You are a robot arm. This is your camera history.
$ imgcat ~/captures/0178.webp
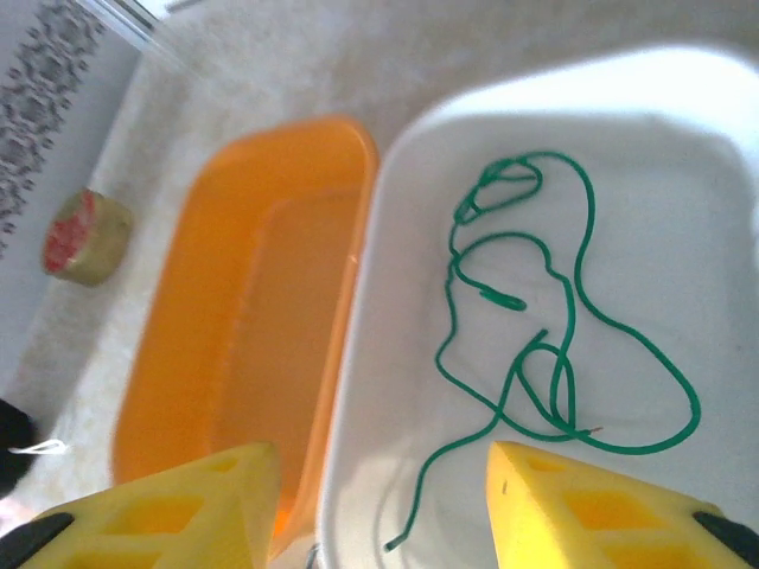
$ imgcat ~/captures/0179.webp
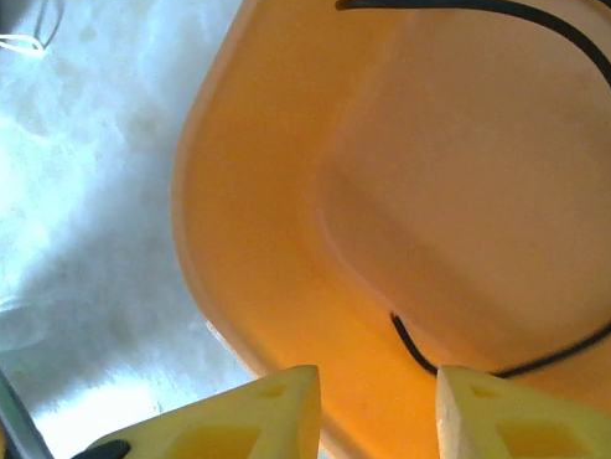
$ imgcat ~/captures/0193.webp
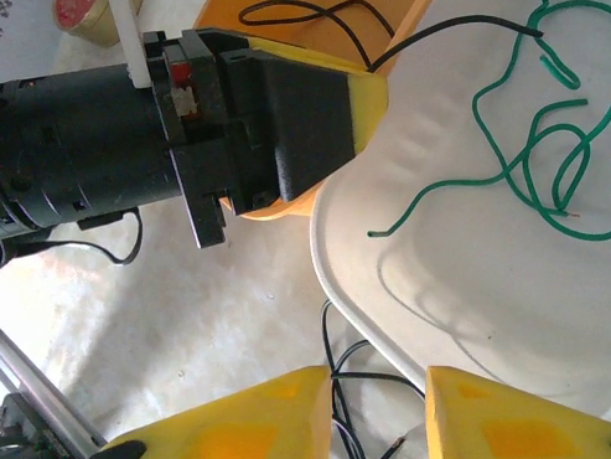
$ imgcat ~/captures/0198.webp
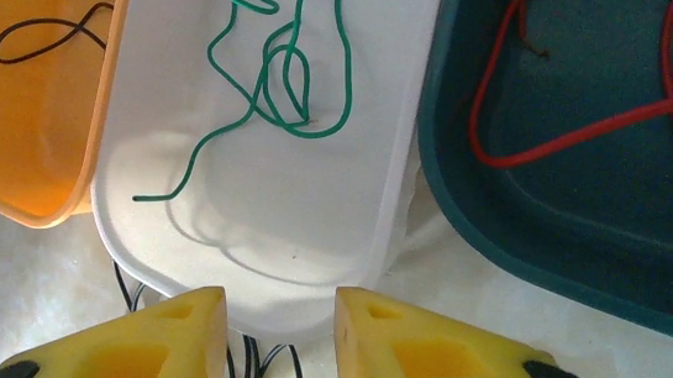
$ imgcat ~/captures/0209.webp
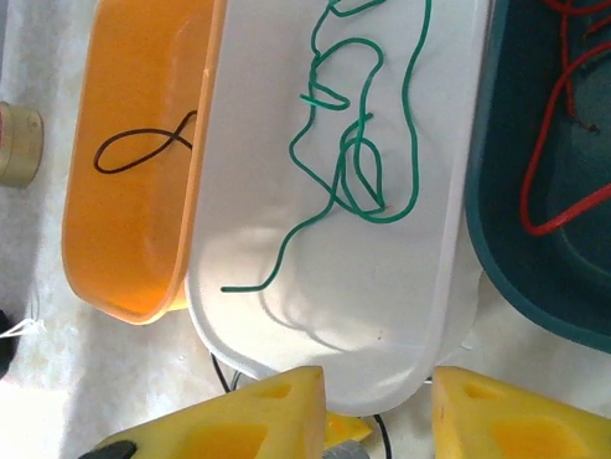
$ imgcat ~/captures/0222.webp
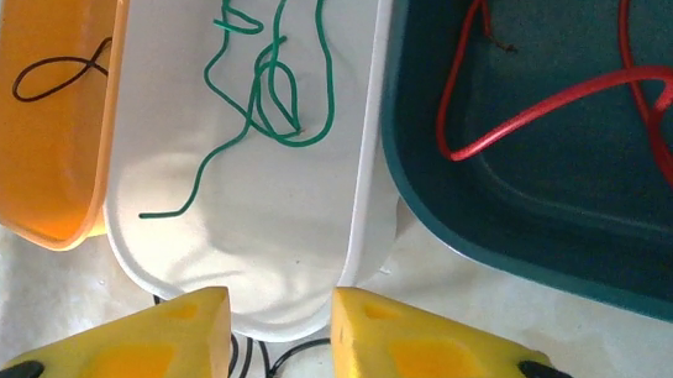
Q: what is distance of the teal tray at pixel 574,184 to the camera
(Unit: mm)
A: 194
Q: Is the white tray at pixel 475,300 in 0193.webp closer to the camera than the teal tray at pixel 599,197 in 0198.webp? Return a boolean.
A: False
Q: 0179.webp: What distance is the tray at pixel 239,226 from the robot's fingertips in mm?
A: 95
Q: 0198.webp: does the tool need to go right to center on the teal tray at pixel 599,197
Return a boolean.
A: True
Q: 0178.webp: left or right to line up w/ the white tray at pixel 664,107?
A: right
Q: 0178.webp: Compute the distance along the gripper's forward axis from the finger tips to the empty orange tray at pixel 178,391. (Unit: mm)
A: 185
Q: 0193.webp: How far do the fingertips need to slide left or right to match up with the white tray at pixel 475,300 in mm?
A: right 53
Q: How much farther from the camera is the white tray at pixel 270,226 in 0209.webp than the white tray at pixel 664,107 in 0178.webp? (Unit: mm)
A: 125
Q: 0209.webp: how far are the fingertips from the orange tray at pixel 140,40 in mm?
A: 397
